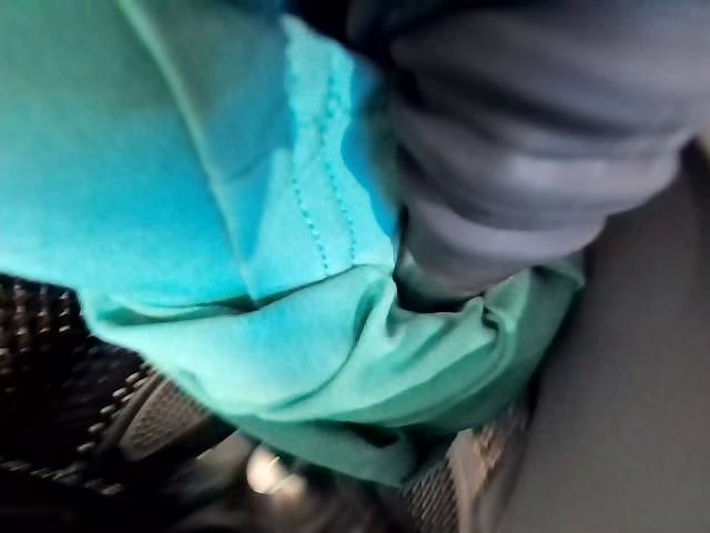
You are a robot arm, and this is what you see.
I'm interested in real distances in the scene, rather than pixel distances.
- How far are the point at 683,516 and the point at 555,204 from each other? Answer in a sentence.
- Measured point to point, the point at 683,516 and the point at 555,204 are 108 mm apart.
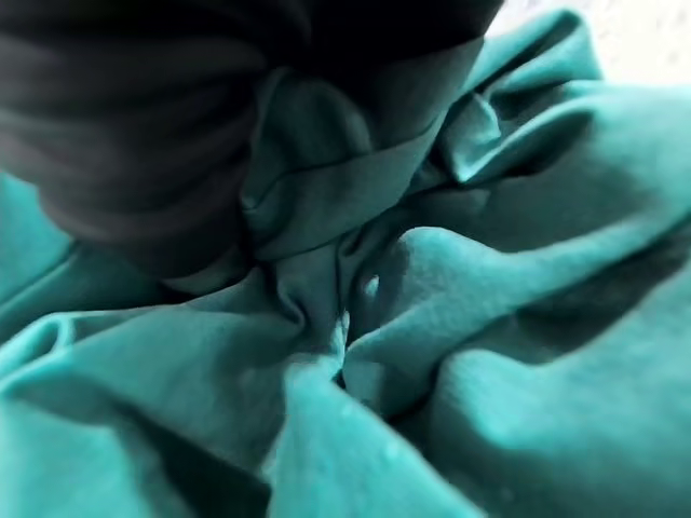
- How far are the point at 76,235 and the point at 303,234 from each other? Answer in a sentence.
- Measured point to point, the point at 76,235 and the point at 303,234 are 43 mm apart.
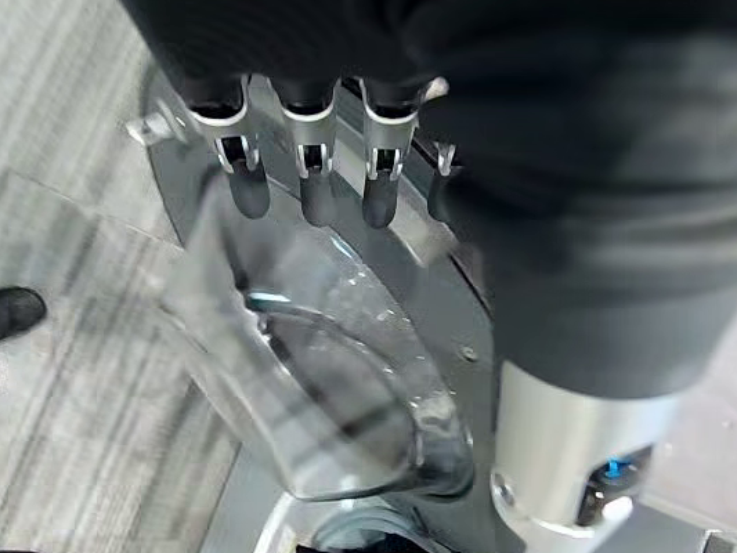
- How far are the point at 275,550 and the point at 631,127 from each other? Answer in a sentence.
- Measured point to point, the point at 275,550 and the point at 631,127 are 679 mm apart.
